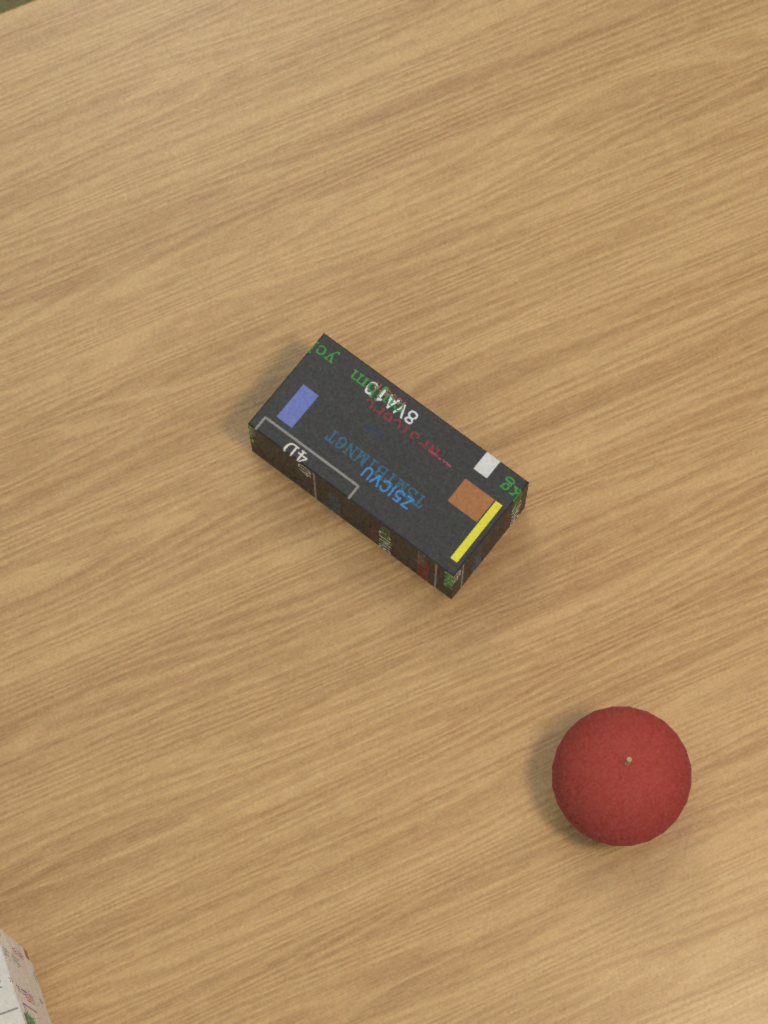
Input: I'm wondering how far the spot at column 441, row 518 is from the box at column 387, row 465. Tell me briefly.
Output: It's about 0.04 m.
Input: Along the viewing direction, how far away is the spot at column 63, row 876? Tell me briefly.
Output: Roughly 1.25 m.
Input: What's the depth to the spot at column 646, row 648? Tell me briefly.
Output: About 1.28 m from the camera.
Input: Camera-to-box at column 387, row 465 range? Answer in a sentence.
Output: The camera is 1.26 m from the box at column 387, row 465.
Input: In this photo, does the spot at column 633, row 769 lie less than 2 m from the point the shot was taken from?
Output: Yes
Input: Distance of the spot at column 383, row 301 from the lens? Tell me briefly.
Output: 1.34 m or so.
Input: Is the spot at column 488, row 506 less than 1.9 m away from where the picture was taken?
Output: Yes
